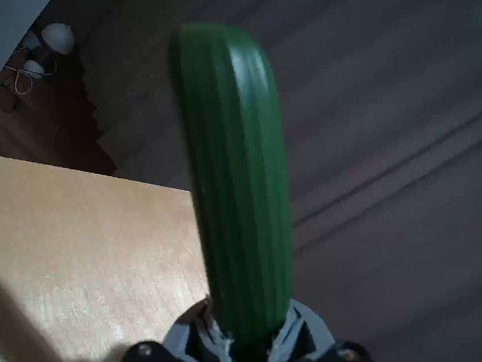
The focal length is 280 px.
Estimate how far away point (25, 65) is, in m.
1.026
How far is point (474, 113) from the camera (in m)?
0.813
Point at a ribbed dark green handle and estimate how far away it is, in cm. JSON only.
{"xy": [225, 88], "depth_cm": 6.3}
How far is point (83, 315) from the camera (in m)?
0.179
